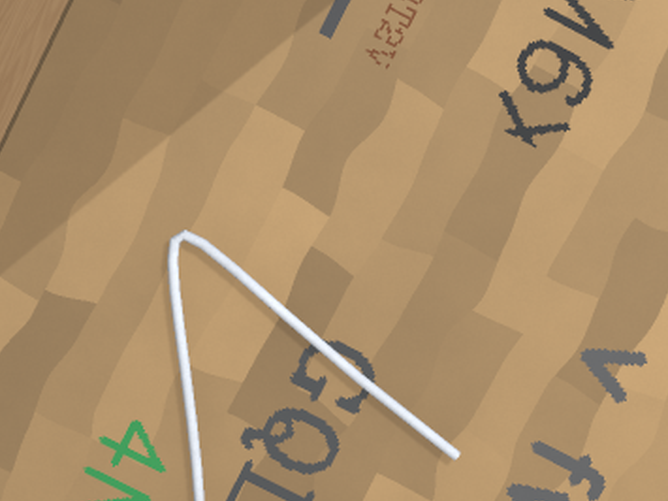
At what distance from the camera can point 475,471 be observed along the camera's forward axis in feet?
0.792

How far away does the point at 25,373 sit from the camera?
9.41 inches

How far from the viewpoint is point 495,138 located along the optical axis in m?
0.236

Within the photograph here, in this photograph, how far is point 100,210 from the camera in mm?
237

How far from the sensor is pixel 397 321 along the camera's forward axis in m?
0.239

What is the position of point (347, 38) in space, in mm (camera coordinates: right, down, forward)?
(4, -58, 235)

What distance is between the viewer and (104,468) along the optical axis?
0.241m

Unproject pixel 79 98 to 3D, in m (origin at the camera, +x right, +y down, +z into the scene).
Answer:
(-0.070, -0.042, 0.235)

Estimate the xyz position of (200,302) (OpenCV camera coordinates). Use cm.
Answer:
(-3.8, 1.5, 23.8)

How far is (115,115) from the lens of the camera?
9.27 inches

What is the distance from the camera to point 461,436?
0.241 metres

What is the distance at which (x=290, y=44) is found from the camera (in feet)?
0.770
